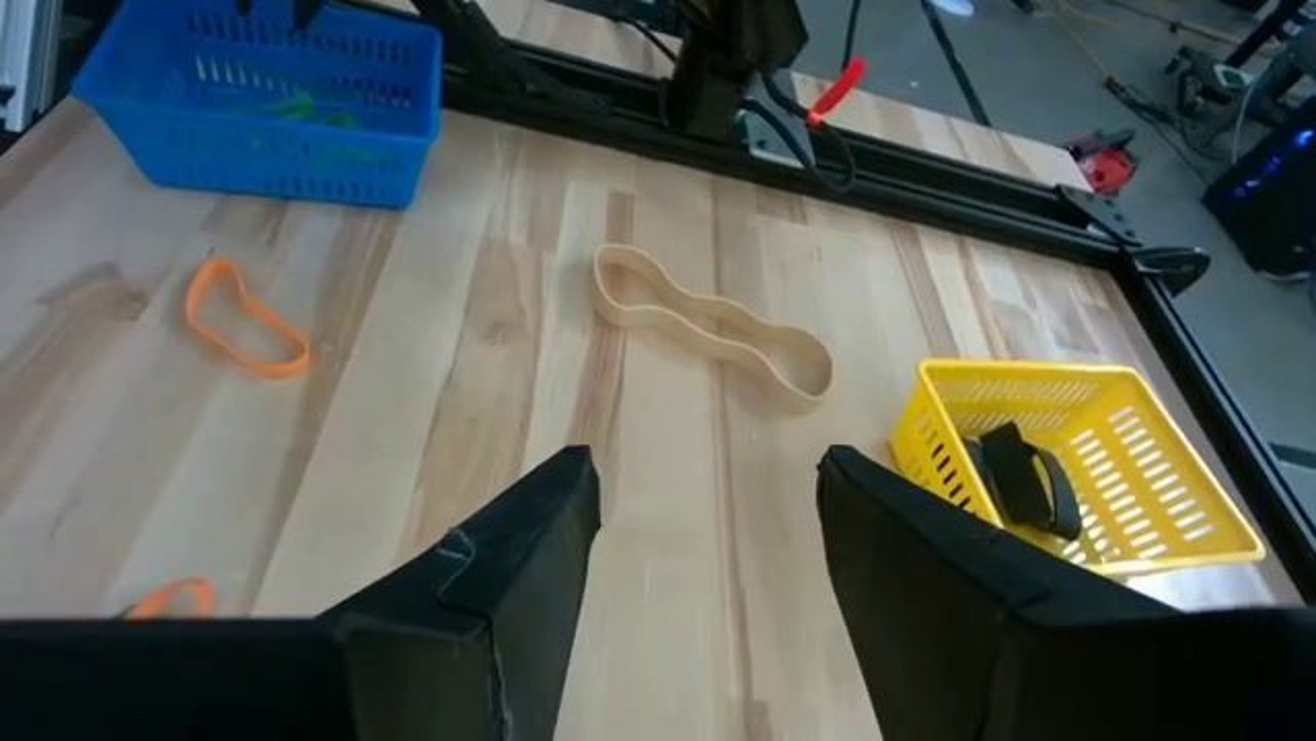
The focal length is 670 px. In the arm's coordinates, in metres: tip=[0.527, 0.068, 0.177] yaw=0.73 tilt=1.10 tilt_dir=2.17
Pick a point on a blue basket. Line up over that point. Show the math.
Blue basket: pixel (186, 58)
Going straight down, the gripper lands at: (561, 735)
Gap right in the image ≈ -0.254 m
Gap up in the image ≈ 0.322 m
Image right, in the arm's axes = (cos(yaw), sin(yaw)) = (cos(0.73), sin(0.73)) = (0.745, 0.667)
Image up, in the arm's axes = (-sin(yaw), cos(yaw)) = (-0.667, 0.745)
Move = gap right × image right + gap up × image up = -0.254 × (0.745, 0.667) + 0.322 × (-0.667, 0.745) = (-0.404, 0.070) m
New position = tip + move = (0.527, 0.068) + (-0.404, 0.070) = (0.123, 0.138) m
Length of the move = √((-0.404)² + 0.070²) = 0.410 m
Lined up before the move (within 0.02 m)? 0.410 ≥ 0.02, so no
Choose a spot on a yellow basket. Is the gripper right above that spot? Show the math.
Yellow basket: pixel (1162, 521)
Going straight down, the gripper lands at: (561, 735)
Gap right in the image ≈ 0.304 m
Gap up in the image ≈ 0.112 m
Image right, in the arm's axes = (cos(yaw), sin(yaw)) = (cos(0.73), sin(0.73)) = (0.745, 0.667)
Image up, in the arm's axes = (-sin(yaw), cos(yaw)) = (-0.667, 0.745)
Move = gap right × image right + gap up × image up = 0.304 × (0.745, 0.667) + 0.112 × (-0.667, 0.745) = (0.152, 0.286) m
New position = tip + move = (0.527, 0.068) + (0.152, 0.286) = (0.679, 0.354) m
Length of the move = √(0.152² + 0.286²) = 0.324 m
Lined up (within 0.02 m)? 0.324 ≥ 0.02, so no
